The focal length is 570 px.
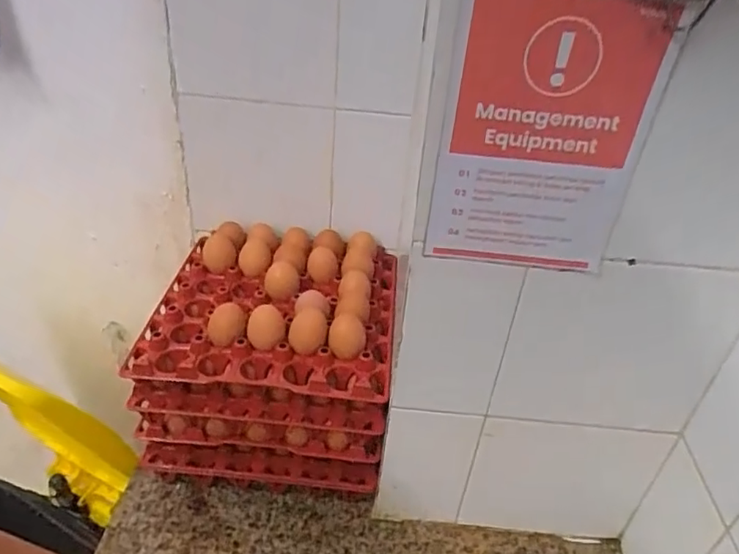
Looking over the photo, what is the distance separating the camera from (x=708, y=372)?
524 mm

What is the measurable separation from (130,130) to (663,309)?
673mm

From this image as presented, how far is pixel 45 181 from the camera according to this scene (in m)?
0.822

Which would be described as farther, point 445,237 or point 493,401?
point 493,401

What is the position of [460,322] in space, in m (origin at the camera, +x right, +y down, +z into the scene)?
(0.083, 0.041, 0.518)

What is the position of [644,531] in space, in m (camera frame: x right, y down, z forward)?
(0.318, 0.294, 0.654)

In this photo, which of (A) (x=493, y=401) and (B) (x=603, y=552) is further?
(B) (x=603, y=552)

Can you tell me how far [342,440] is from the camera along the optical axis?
641mm

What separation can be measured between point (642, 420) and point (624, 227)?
0.758 feet

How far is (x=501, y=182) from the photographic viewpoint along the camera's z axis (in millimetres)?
427

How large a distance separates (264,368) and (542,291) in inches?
12.57

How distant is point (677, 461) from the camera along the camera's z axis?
0.612 meters

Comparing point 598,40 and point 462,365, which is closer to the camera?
point 598,40

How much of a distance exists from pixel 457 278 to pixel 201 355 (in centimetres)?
31.8

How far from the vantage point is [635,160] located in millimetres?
409

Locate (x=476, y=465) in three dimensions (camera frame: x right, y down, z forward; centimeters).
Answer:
(11.8, 20.7, 62.0)

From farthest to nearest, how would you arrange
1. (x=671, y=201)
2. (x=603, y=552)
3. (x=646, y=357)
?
(x=603, y=552), (x=646, y=357), (x=671, y=201)

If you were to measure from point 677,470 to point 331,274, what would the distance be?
463 mm

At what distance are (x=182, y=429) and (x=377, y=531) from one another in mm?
260

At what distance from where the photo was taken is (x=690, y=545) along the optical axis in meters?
0.629

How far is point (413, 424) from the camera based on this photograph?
23.38 inches

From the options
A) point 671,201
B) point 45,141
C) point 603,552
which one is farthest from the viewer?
point 45,141

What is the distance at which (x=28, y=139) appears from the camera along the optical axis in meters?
0.785
